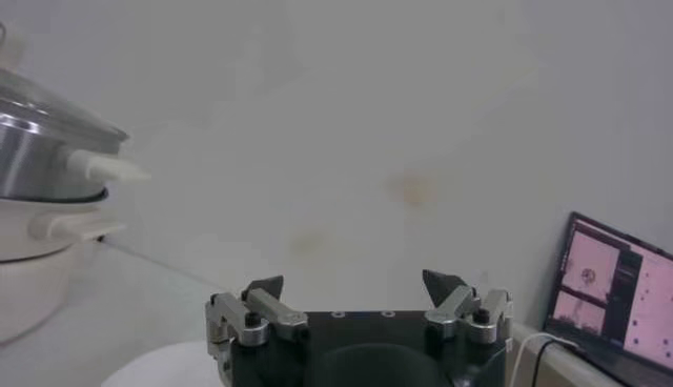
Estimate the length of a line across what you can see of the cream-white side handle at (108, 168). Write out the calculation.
Real span ≈ 7.3 cm
Edge pixels: (68, 161), (148, 176)
Span in pixels = √((148 − 68)² + (176 − 161)²) = 81 px
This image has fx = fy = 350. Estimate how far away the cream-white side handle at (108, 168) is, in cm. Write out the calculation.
Distance from the camera = focal length × real span / span in pixels = 350 × 7.3 / 81 = 31.5 cm
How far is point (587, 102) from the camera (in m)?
0.717
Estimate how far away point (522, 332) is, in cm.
60.8
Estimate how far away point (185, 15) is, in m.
0.646
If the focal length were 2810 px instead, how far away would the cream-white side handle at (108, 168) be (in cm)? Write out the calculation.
Distance from the camera = focal length × real span / span in pixels = 2810 × 7.3 / 81 = 253.2 cm
